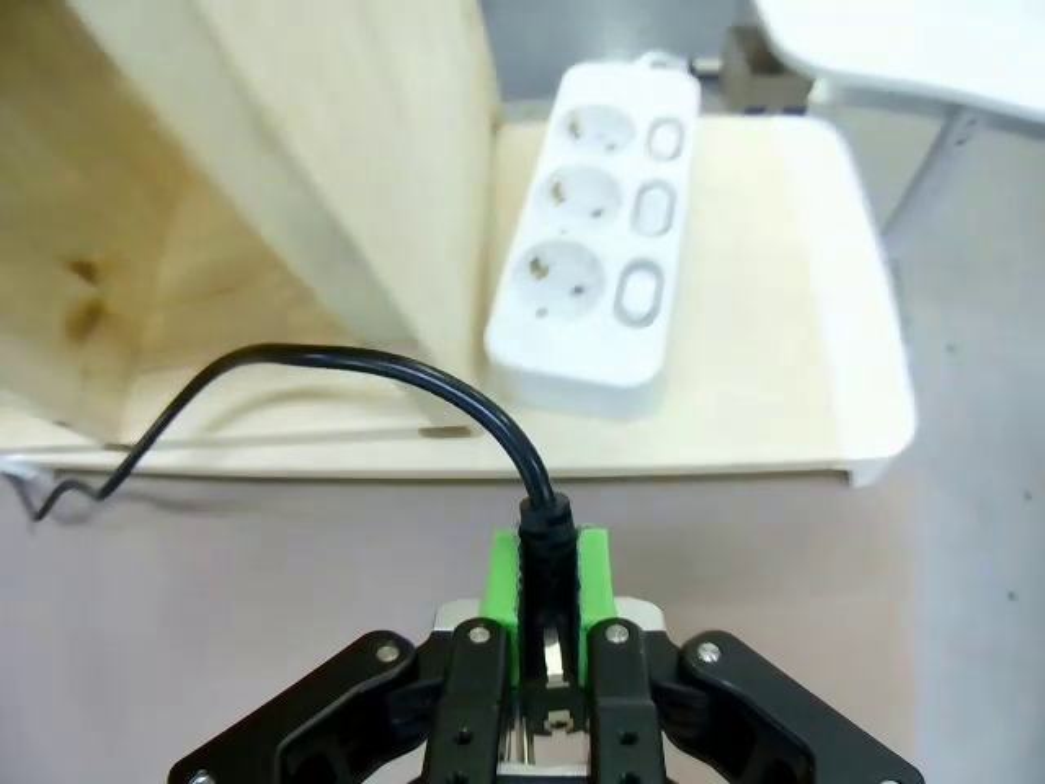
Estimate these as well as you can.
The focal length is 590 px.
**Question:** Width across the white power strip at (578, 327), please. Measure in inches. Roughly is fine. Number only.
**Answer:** 3

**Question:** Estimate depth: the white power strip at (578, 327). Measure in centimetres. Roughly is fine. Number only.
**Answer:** 22

